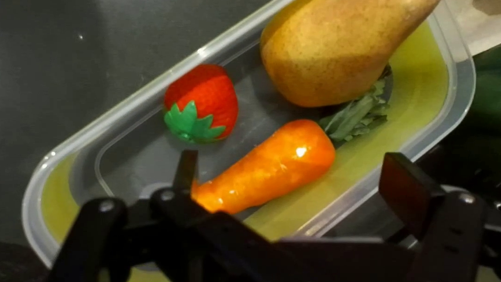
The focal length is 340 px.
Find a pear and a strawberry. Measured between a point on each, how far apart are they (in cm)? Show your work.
Pear: pixel (340, 44), depth ≈ 16.0 cm
Strawberry: pixel (208, 93), depth ≈ 18.0 cm
Difference across the image ≈ 6.7 cm
Depth difference = 18.0 - 16.0 = 2.0 cm
Total distance = √(difference across the image² + depth difference²) = √(6.7² + 2.0²) = 7.0 cm
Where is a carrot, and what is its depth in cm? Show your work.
Position in the image: (274, 165)
Edge pixels: (250, 151), (278, 197)
Apparent size = √((278 - 250)² + (197 - 151)²) = 54 px
Real size ≈ 3.2 cm
Distance from the camera = focal length × real size / apparent size = 340 × 3.2 / 54 = 20.1 cm
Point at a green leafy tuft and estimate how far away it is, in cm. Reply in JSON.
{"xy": [357, 116], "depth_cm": 21.9}
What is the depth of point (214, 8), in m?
0.223
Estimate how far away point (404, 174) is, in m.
0.141
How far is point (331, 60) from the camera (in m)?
0.166
